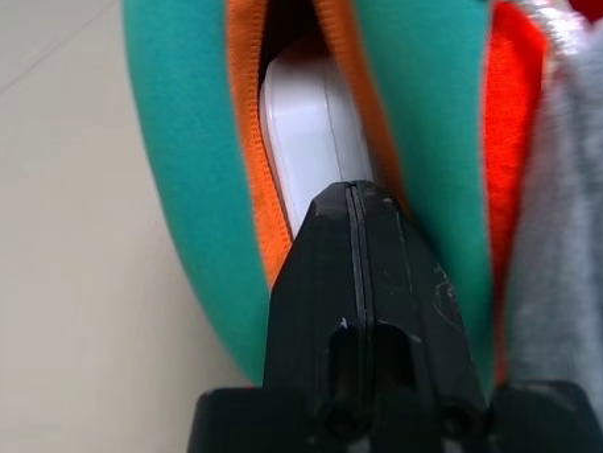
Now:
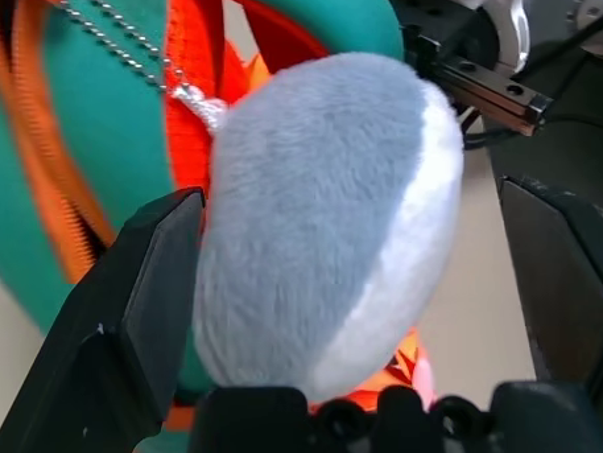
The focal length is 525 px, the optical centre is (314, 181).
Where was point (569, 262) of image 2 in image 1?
on the gripper
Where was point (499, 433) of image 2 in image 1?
on the gripper
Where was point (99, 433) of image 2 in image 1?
on the gripper
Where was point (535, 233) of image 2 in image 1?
on the gripper
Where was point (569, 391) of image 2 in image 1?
on the gripper
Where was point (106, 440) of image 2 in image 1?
on the gripper
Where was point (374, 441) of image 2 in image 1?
on the gripper
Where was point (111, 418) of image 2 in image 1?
on the gripper
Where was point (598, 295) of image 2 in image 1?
on the gripper
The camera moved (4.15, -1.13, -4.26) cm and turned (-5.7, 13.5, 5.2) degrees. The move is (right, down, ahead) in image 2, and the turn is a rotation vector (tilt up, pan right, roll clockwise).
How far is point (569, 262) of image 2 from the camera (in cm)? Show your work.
Match in image 1: it moves with the camera, so can't triangulate
Depth ≈ 8.8 cm
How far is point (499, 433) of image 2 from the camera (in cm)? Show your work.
Match in image 1: it moves with the camera, so can't triangulate
Depth ≈ 5.8 cm
